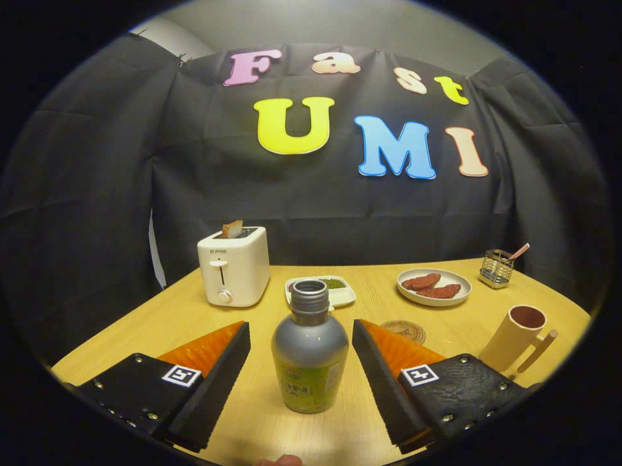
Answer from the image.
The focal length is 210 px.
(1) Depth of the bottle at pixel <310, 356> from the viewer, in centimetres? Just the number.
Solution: 10.8
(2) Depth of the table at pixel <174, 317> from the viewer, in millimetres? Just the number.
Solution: 307
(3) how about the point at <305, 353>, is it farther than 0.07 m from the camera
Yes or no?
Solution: Yes.
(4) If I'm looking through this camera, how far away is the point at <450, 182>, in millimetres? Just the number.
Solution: 683
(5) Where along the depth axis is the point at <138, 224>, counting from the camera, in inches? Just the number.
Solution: 23.9
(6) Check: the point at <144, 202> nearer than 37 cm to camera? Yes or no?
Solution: No.
